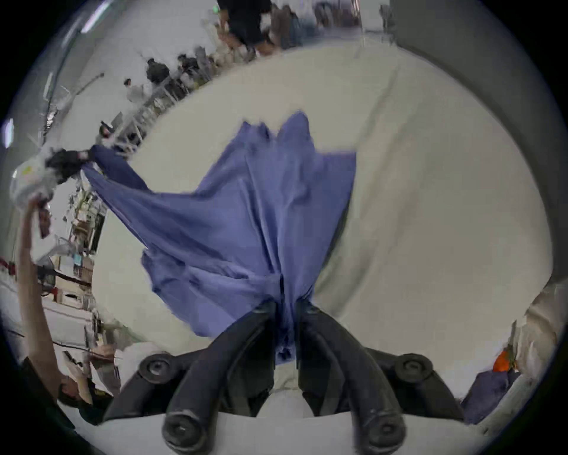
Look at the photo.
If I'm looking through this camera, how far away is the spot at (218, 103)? Its depth is about 56.9 cm.
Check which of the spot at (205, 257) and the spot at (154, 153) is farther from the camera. Farther: the spot at (154, 153)
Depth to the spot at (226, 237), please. I'd estimate 20.1 cm.
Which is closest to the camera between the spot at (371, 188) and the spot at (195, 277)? the spot at (195, 277)
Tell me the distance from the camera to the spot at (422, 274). It's about 16.7 cm away.
